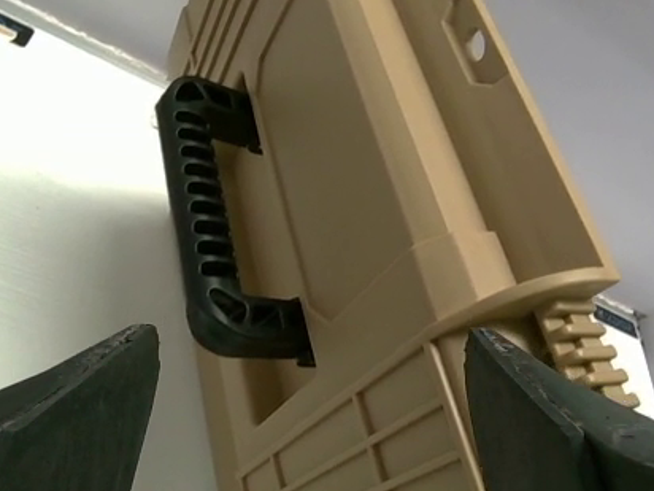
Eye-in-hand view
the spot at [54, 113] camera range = 24.7 in
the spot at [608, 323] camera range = 39.3 in
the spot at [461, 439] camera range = 7.2 in
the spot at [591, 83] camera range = 28.8 in
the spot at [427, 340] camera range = 7.7 in
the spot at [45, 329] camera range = 20.0 in
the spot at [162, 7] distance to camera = 27.2 in
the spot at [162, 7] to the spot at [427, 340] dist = 24.1 in
